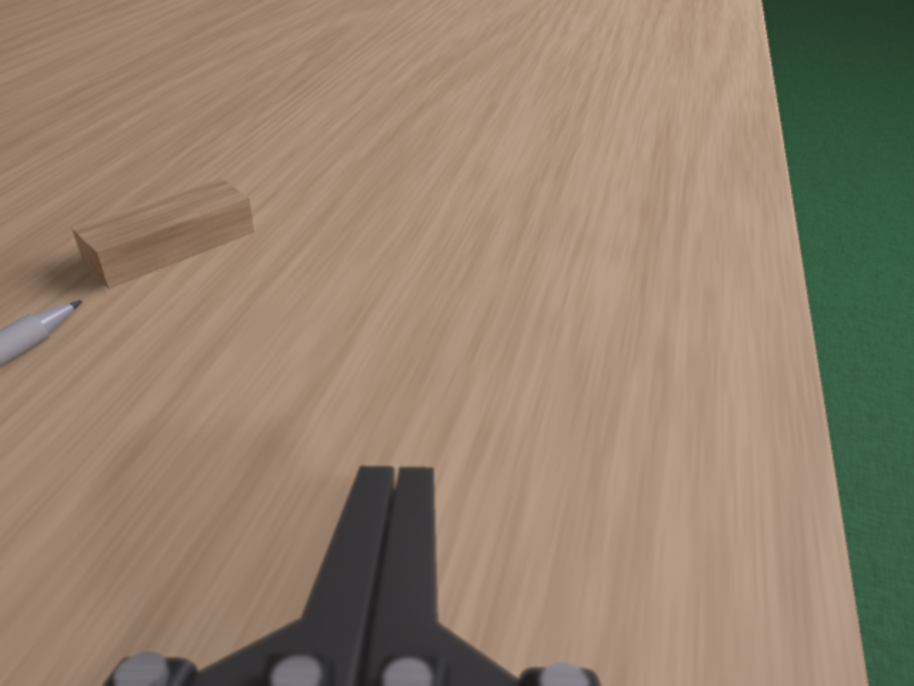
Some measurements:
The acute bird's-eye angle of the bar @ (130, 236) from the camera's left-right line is 46 degrees.
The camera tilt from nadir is 49 degrees.
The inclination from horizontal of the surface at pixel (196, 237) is 90 degrees.
